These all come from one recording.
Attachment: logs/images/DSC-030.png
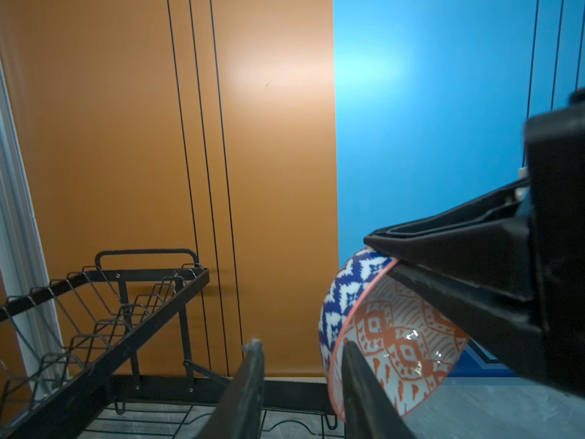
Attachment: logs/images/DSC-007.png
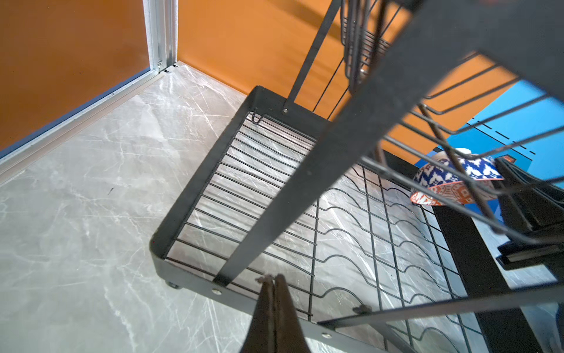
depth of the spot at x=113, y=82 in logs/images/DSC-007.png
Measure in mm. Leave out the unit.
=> 349
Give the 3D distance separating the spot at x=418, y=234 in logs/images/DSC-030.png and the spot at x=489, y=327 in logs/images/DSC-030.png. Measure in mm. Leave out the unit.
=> 49
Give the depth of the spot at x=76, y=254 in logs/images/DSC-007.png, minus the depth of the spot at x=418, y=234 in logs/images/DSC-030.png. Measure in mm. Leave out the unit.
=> 61
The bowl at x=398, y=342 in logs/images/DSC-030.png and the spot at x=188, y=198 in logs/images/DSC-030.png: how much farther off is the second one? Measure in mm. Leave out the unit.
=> 305
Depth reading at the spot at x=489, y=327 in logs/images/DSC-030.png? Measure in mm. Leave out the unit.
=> 75
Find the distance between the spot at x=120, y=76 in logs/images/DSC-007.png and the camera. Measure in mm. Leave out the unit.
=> 359
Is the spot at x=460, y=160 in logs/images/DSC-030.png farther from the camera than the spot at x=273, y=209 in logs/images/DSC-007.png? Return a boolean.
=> True
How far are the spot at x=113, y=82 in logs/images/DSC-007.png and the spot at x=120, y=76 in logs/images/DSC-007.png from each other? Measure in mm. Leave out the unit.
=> 18
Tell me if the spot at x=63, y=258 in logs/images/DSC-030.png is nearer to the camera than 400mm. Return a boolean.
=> False
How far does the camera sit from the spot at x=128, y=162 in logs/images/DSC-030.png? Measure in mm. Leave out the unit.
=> 473
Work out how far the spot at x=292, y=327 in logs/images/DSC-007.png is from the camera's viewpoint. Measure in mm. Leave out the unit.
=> 63
